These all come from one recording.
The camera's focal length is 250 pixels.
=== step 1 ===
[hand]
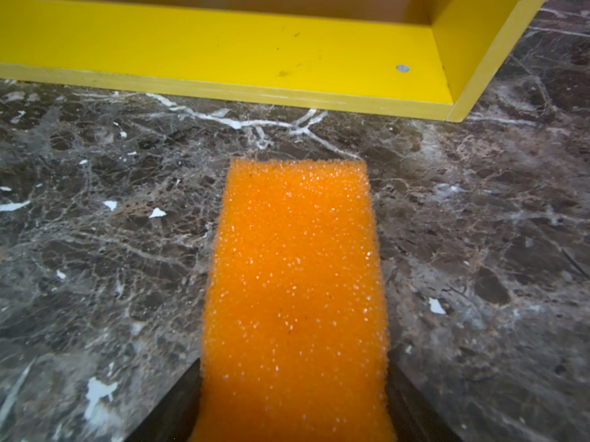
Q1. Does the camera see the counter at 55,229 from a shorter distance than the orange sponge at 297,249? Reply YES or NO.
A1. NO

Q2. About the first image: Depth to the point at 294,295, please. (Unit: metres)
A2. Roughly 0.095m

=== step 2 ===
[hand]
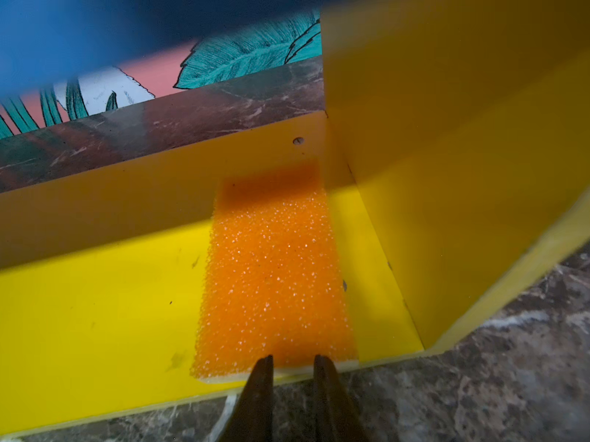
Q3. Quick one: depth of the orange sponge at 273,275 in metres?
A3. Roughly 0.139m

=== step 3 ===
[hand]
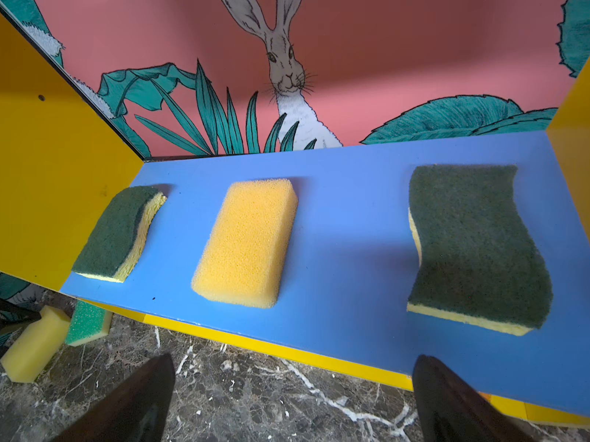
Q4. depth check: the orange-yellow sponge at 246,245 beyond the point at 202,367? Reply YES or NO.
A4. NO

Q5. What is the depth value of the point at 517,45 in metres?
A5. Roughly 0.324m

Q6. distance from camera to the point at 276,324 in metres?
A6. Roughly 0.194m

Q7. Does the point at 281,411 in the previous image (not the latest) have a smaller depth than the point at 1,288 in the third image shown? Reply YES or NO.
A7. YES

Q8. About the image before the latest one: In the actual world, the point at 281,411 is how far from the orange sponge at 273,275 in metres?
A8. Roughly 0.061m

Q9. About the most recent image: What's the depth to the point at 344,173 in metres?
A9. Roughly 0.258m

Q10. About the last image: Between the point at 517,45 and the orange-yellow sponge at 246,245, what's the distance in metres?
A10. Roughly 0.411m

